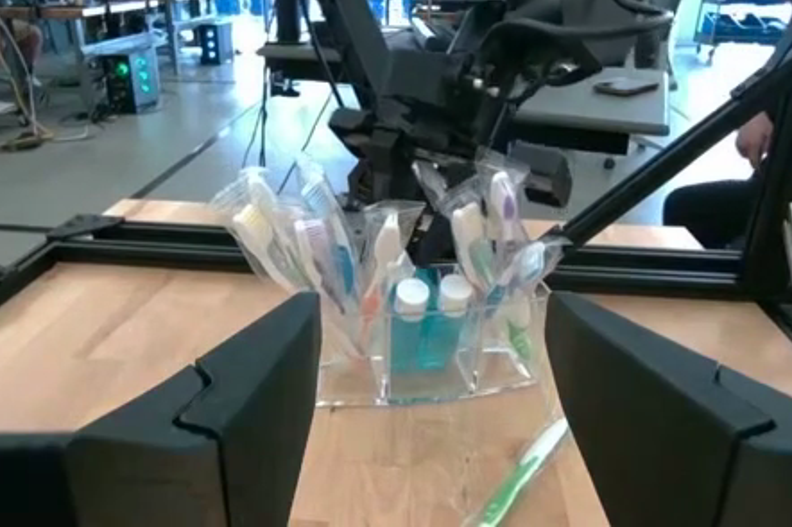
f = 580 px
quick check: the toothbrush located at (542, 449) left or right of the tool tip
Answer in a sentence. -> I'd say right.
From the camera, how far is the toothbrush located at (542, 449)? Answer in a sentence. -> Its depth is about 38 centimeters.
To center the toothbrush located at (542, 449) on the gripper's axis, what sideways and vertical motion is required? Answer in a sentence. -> Move 10 centimeters right and 23 centimeters down.
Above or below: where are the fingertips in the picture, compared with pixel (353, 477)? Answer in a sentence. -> The fingertips appear above pixel (353, 477) in the picture.
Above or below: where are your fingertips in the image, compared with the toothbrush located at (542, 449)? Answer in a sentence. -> In the image, the fingertips are above the toothbrush located at (542, 449).
